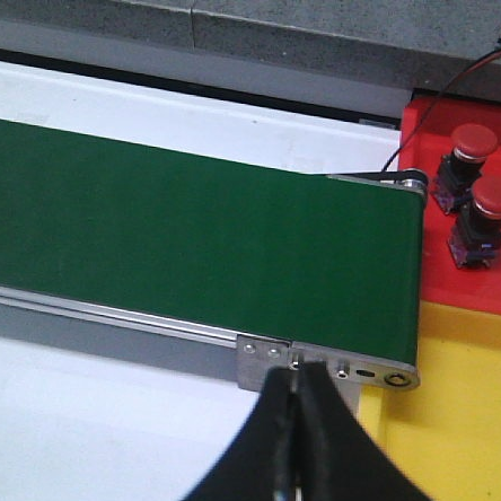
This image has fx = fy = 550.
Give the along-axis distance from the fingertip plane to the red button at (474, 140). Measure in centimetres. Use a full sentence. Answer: Counting only the direction the gripper points, the red button at (474, 140) is ahead of the jaw tips by 36.6 centimetres.
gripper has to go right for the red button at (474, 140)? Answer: Yes.
